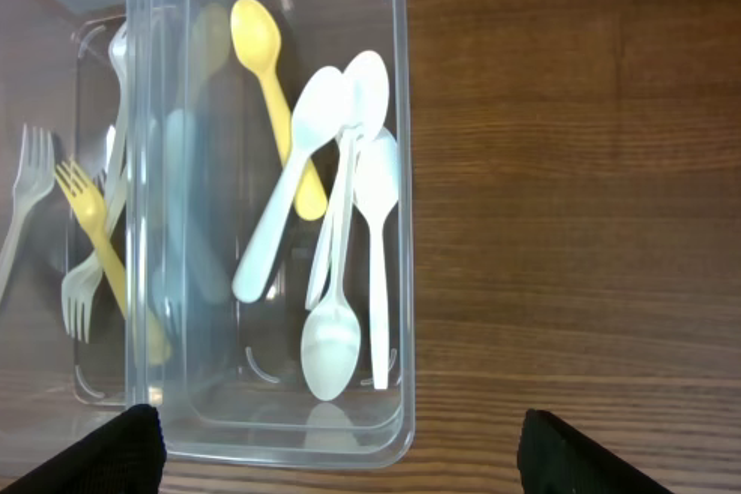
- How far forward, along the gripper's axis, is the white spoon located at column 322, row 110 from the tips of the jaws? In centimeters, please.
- around 24.2 centimeters
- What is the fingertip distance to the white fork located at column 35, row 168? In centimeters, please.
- around 37.8 centimeters
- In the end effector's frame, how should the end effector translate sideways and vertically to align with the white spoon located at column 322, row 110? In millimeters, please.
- left 12 millimeters, then up 26 millimeters
